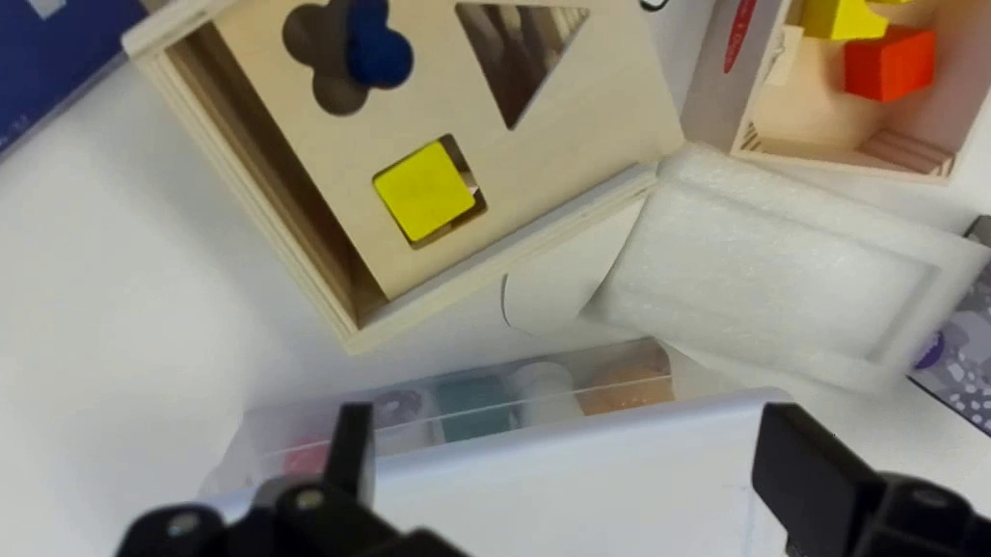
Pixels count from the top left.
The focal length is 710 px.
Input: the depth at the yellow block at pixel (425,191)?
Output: 27.4 centimeters
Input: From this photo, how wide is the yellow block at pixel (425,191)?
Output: 3.1 centimeters
